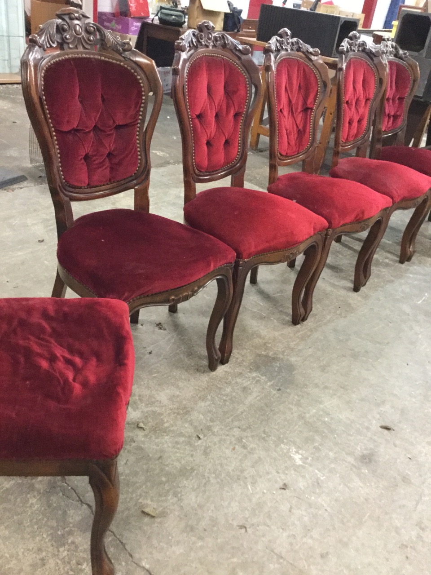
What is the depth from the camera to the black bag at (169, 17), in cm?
467.6
